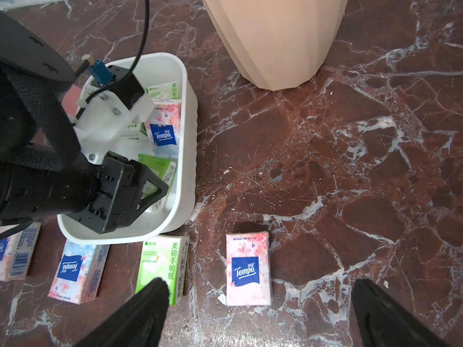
With the camera held level facing north, which way from centre lies the white storage box @ <159, 68>, east or west?
Answer:
West
Were the photo reflected across its horizontal midline, where would the white storage box @ <159, 68> end up, left or right?
Answer:
Left
